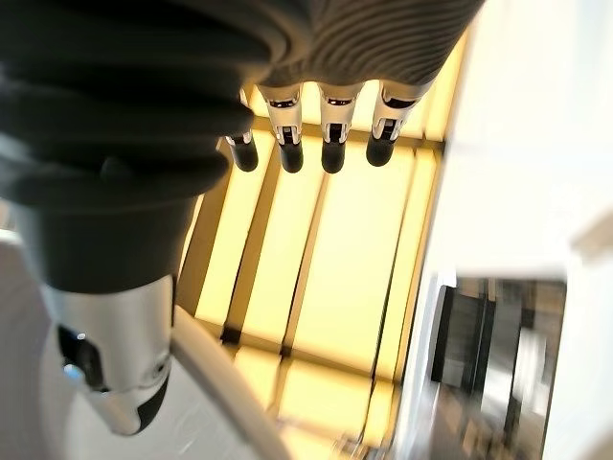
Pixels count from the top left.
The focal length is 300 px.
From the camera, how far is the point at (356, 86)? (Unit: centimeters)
10.2 cm

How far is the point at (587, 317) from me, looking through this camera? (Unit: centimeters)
17.4 cm

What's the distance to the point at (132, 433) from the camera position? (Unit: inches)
3.5 in

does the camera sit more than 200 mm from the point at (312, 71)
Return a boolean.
false

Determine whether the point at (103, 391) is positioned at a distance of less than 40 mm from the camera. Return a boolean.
false

